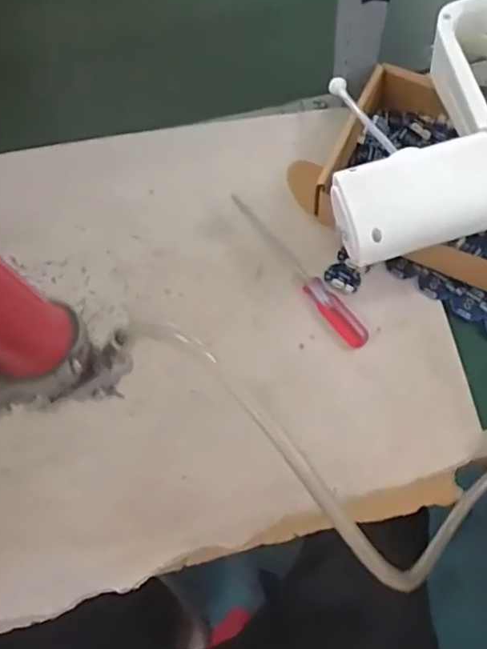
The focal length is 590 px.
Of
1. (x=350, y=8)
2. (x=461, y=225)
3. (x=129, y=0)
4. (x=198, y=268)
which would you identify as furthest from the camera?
(x=129, y=0)

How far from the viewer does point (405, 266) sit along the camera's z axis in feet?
1.527

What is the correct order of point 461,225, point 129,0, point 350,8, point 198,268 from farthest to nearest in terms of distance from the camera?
point 129,0, point 198,268, point 350,8, point 461,225

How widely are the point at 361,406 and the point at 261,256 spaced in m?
0.144

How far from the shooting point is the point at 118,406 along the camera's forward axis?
0.465 m

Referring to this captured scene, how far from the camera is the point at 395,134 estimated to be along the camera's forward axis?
1.547ft

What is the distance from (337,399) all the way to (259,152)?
8.98 inches

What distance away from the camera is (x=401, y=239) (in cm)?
36.9

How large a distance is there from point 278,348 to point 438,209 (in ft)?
0.539

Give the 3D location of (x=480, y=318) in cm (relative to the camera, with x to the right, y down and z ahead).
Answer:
(18.6, -0.5, 44.5)

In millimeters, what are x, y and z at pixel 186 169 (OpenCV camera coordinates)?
(-49, -136, 508)

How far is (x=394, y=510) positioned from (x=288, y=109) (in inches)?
14.33

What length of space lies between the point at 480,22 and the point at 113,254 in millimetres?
349

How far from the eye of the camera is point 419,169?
369 millimetres

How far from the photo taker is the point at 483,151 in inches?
14.36

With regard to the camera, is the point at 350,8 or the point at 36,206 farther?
the point at 36,206

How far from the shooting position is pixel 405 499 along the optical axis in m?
0.420

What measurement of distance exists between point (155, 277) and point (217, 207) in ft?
0.259

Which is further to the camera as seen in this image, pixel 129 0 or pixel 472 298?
pixel 129 0

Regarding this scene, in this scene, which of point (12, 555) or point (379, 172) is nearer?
point (379, 172)

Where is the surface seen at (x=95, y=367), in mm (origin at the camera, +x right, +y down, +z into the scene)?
(-75, 21, 316)

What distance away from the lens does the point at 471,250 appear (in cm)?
43.4

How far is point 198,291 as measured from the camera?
47.9 cm
